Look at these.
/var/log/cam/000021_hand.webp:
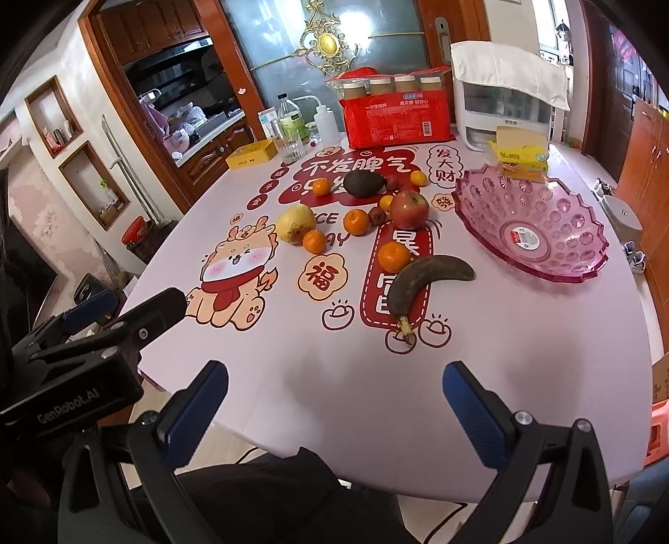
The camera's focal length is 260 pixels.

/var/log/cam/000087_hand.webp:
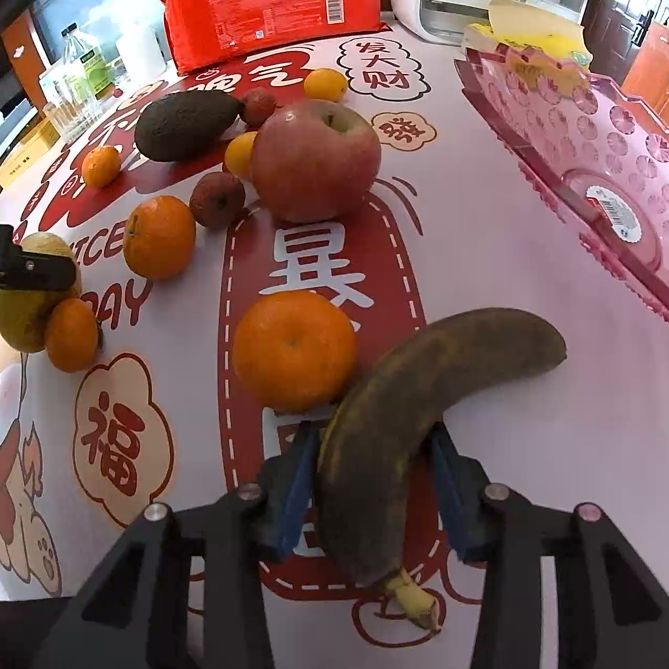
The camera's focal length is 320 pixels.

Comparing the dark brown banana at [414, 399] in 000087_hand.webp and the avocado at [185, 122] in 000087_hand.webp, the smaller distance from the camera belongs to the dark brown banana.
